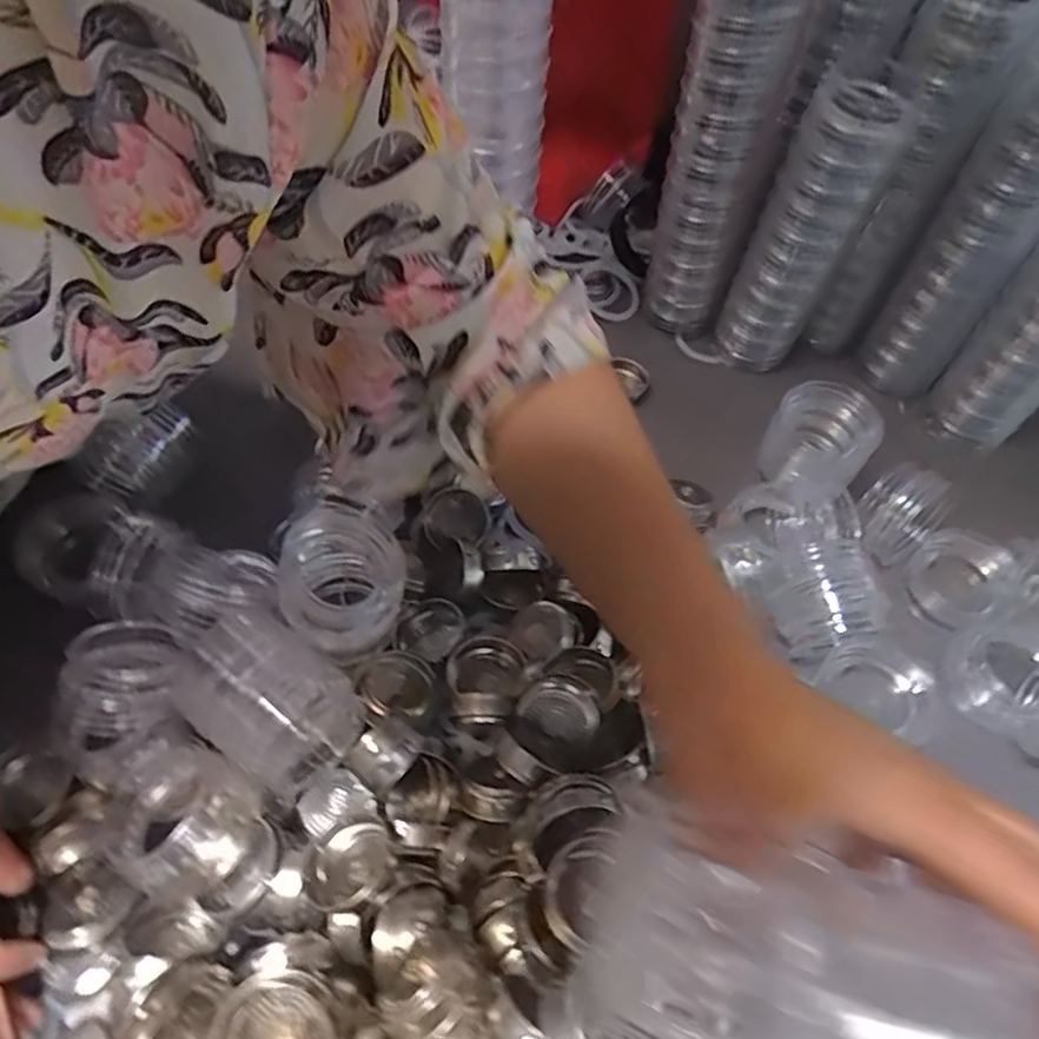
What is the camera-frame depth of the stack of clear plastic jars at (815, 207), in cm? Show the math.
Edge pixels: (884, 84), (728, 363)
True size across the view ~ 24.3 cm
Apparent size = sqrt((884 - 728)**2 + (363 - 84)**2) = 320 px
Focal length ~ 720 px
Depth = focal length * true size / apparent size = 720 * 24.3 / 320 = 54.7 cm
